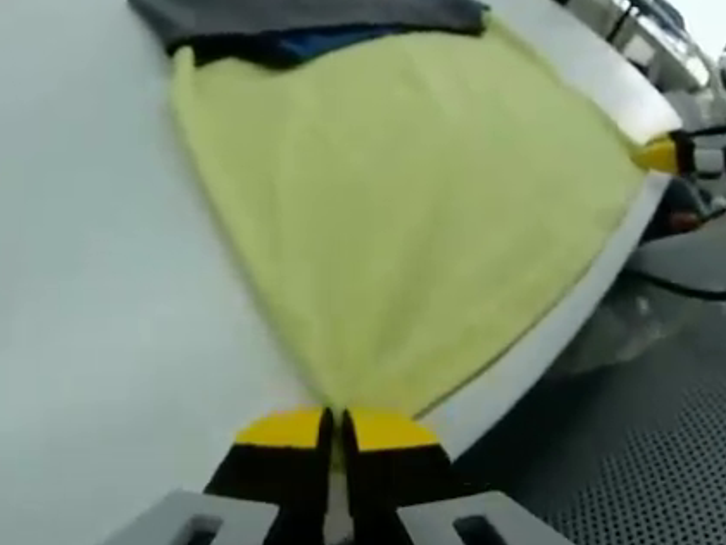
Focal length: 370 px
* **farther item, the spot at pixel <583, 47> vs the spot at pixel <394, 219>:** spot at pixel <583, 47>
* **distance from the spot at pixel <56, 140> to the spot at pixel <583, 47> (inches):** 24.8
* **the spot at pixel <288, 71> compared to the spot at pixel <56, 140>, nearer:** spot at pixel <56, 140>
